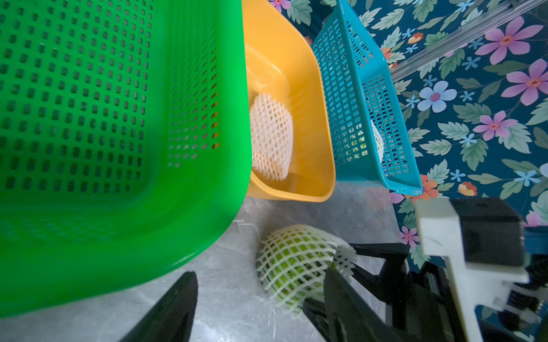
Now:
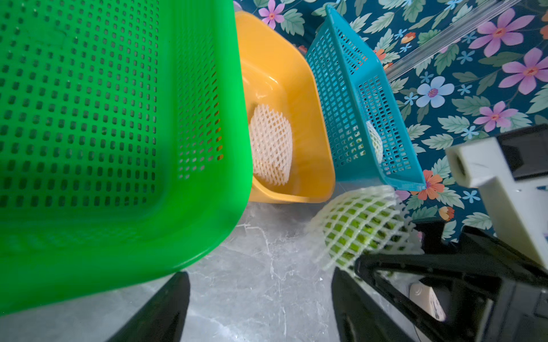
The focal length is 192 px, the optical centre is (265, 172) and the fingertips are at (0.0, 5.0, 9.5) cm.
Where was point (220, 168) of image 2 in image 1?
[215, 160]
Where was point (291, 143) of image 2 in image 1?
[291, 137]
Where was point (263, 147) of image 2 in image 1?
[262, 138]
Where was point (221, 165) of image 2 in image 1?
[216, 156]
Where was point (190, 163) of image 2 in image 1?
[181, 150]
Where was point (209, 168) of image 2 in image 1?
[202, 157]
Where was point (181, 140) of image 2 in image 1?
[173, 124]
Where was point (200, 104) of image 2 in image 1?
[195, 86]
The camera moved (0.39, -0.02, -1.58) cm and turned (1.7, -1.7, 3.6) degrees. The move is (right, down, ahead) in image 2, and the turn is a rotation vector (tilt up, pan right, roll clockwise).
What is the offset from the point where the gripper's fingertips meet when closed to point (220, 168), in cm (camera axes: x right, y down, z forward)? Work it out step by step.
In image 1: (215, 160)
Lens distortion: small
Without the rotation = (215, 160) rotated by (-1.7, 1.7, -3.6) degrees = (221, 169)
Disparity in x = 221 − 220 = 1 px, too small to triangulate
Estimated depth ≈ 14.0 cm
Right of the camera = (x − centre x) × depth / focal length = (220 − 265) × 14.0 / 192 = -3.3 cm
Down from the camera = (y − centre y) × depth / focal length = (168 − 172) × 14.0 / 192 = -0.3 cm
From the fingertips = (right, down, depth) − fingertips = (-3.3, -0.3, 14.0) − (0.0, 5.0, 9.5) = (-3.3, -5.3, 4.5) cm
Between the fingers? no
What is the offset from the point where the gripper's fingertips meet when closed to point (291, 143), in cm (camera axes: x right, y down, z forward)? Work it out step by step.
In image 1: (291, 137)
Lens distortion: small
Without the rotation = (291, 137) rotated by (-1.7, 1.7, -3.6) degrees = (295, 141)
Disparity in x = 295 − 291 = 4 px, too small to triangulate
Estimated depth ≈ 28.4 cm
Right of the camera ≈ 3.9 cm
Down from the camera ≈ -3.9 cm
From the fingertips = (right, down, depth) − fingertips = (3.9, -3.9, 28.4) − (0.0, 5.0, 9.5) = (3.9, -8.9, 18.9) cm
Between the fingers? no
